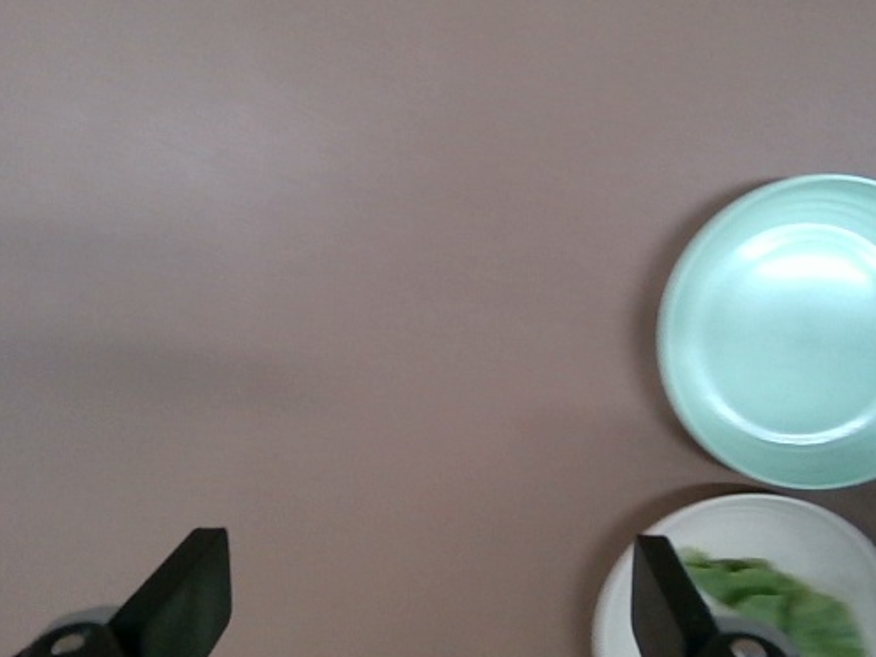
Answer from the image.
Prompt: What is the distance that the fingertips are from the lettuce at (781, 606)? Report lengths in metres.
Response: Roughly 0.387 m.

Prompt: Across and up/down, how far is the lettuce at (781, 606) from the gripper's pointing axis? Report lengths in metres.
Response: Right by 0.215 m; down by 0.162 m.

